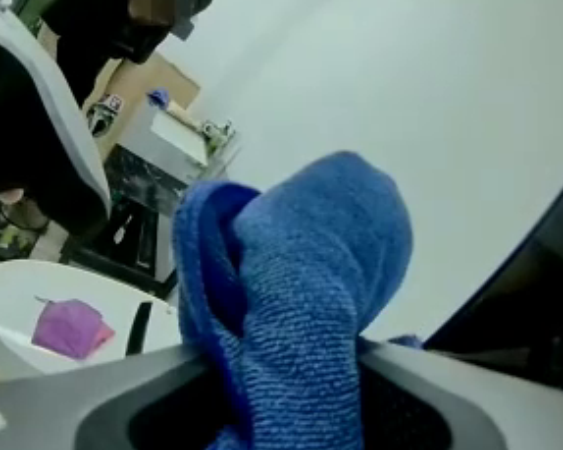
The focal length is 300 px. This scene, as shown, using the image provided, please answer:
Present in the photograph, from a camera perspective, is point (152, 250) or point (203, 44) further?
point (203, 44)

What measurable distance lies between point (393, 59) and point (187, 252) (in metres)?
1.12

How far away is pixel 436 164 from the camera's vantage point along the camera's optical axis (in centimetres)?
67.5

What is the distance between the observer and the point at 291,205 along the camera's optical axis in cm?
10.2

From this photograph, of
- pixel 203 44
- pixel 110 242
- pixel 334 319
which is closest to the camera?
pixel 334 319

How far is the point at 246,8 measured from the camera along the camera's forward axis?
1.82 m

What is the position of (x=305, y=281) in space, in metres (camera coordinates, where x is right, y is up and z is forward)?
(0.007, -0.017, 0.086)

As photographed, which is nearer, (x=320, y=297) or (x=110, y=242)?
(x=320, y=297)

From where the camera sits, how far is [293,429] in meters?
0.07

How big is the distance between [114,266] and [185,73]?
1519 millimetres

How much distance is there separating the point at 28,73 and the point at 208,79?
223.6 cm

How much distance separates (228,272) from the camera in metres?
0.10

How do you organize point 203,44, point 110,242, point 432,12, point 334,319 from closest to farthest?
point 334,319
point 432,12
point 110,242
point 203,44

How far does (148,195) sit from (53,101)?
3.139ft

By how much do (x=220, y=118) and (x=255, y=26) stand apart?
2.764 ft

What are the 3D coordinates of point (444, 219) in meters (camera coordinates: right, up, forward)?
(0.366, 0.008, 0.616)

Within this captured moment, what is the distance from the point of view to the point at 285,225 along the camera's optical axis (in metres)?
0.10

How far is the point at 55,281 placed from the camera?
0.78m

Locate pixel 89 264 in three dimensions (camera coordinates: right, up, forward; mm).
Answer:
(-785, -173, 1108)

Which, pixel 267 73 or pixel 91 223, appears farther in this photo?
pixel 267 73

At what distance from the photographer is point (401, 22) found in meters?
0.98

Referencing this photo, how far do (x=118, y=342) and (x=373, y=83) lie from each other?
3.822ft

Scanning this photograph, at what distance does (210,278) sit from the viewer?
0.09m
